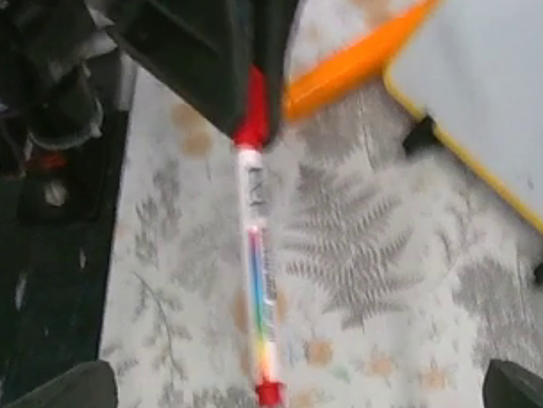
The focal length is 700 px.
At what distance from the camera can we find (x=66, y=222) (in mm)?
577

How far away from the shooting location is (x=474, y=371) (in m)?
0.443

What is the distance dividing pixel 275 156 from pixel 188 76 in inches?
11.54

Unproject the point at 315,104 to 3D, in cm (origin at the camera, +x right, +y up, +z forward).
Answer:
(3.7, 8.2, 60.3)

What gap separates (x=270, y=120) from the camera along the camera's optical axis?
11.21 inches

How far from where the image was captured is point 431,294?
48.4cm

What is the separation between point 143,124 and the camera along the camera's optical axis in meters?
0.637

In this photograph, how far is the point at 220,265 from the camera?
1.727 ft

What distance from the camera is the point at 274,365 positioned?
22.8 centimetres

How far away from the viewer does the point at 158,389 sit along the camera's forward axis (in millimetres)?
468

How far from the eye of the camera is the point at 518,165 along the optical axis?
1.636 feet

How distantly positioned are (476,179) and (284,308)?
0.183m

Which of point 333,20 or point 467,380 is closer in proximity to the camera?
point 467,380

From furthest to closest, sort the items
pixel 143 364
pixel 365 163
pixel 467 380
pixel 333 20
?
pixel 333 20
pixel 365 163
pixel 143 364
pixel 467 380

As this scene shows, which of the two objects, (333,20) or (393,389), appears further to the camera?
(333,20)

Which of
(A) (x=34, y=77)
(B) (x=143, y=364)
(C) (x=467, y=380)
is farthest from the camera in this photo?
(A) (x=34, y=77)

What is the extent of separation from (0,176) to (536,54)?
446mm

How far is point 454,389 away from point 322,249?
0.144 meters

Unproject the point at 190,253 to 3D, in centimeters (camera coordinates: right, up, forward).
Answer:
(-6.1, -3.8, 53.8)

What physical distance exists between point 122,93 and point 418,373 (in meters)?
0.382

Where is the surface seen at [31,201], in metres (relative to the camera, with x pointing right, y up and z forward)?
(-0.198, 0.001, 0.592)

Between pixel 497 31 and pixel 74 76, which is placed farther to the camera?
pixel 74 76

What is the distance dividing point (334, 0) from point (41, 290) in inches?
15.53
